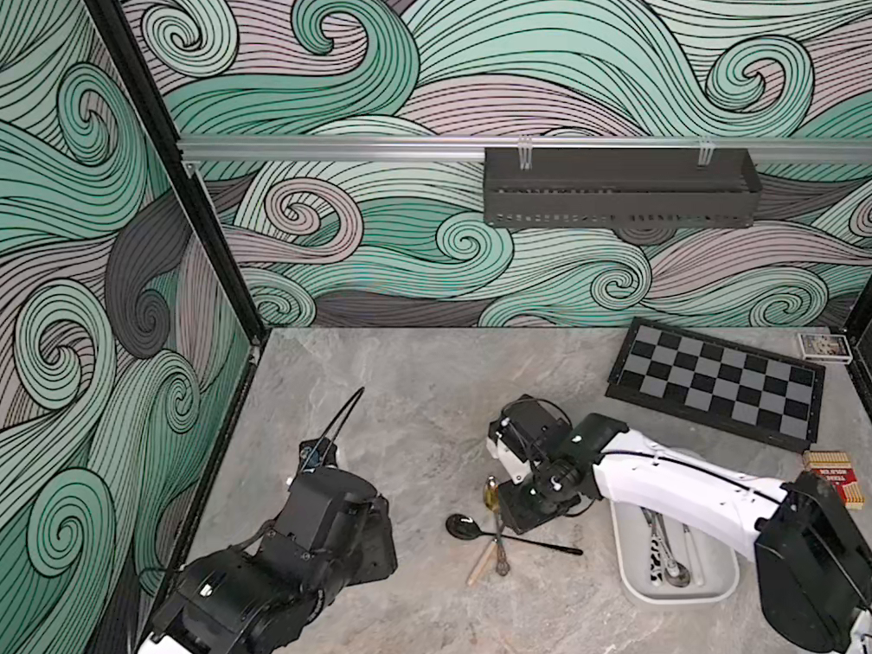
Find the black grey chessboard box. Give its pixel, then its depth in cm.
(681, 372), 112.4 cm
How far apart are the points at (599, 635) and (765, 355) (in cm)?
59.4
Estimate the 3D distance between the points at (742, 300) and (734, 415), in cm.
28.9
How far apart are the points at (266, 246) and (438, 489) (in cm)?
55.0
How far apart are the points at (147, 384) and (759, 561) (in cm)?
87.7
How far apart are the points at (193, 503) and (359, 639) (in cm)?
40.9
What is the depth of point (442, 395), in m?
1.142
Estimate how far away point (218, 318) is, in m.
1.157
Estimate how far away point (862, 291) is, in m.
1.205
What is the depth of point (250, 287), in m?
1.197
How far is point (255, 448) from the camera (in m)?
1.069
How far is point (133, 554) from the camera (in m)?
0.897
